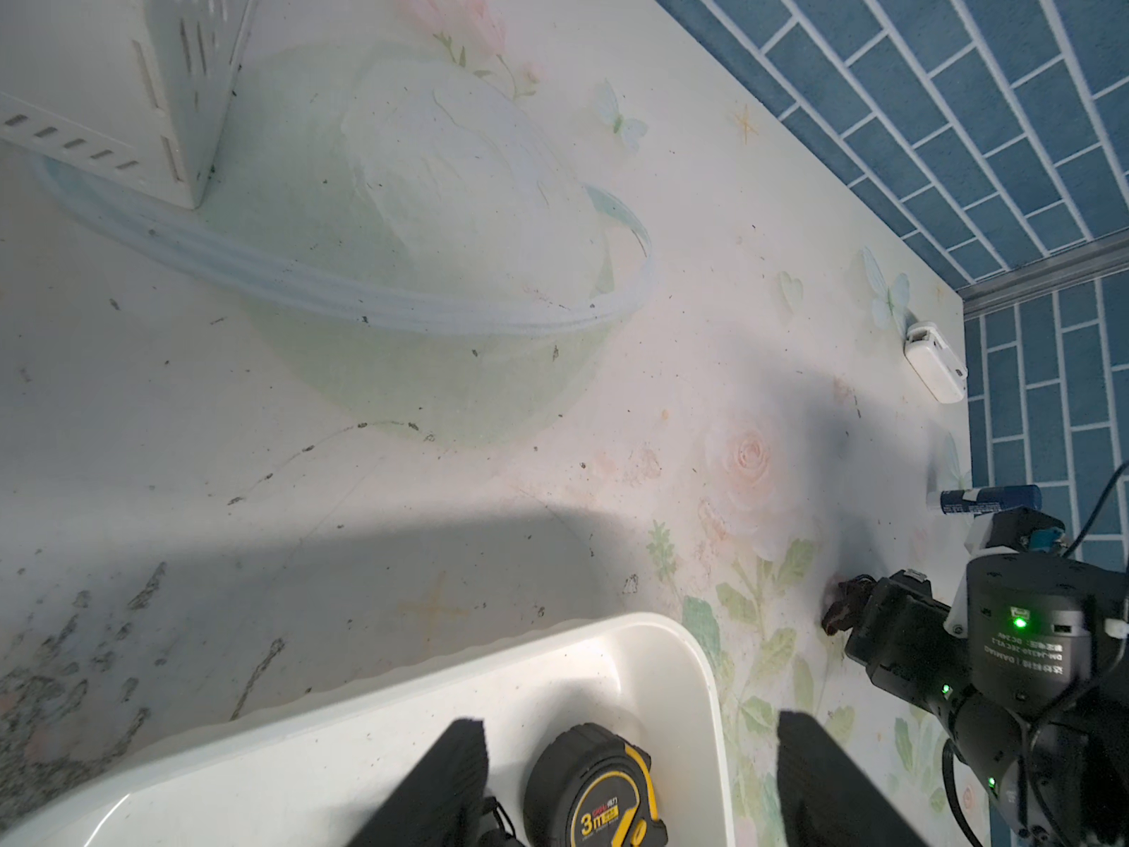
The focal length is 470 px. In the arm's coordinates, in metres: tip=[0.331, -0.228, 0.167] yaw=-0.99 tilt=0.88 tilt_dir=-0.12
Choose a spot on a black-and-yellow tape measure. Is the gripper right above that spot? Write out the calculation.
Black-and-yellow tape measure: pixel (591, 804)
Where the gripper would land: (423, 619)
Offset right in the picture ≈ 0.069 m
Offset up in the picture ≈ -0.079 m
Picture right, in the arm's axes = (cos(yaw), sin(yaw)) = (cos(-0.99), sin(-0.99)) = (0.549, -0.836)
Picture up, in the arm's axes = (-sin(yaw), cos(yaw)) = (0.836, 0.549)
Move = offset right × picture right + offset up × picture up = 0.069 × (0.549, -0.836) + (-0.079) × (0.836, 0.549) = (-0.028, -0.101) m
Target = tip + move = (0.331, -0.228) + (-0.028, -0.101) = (0.303, -0.329) m
Length of the move = √((-0.028)² + (-0.101)²) = 0.105 m
Lined up (within 0.02 m)? 0.105 ≥ 0.02, so no
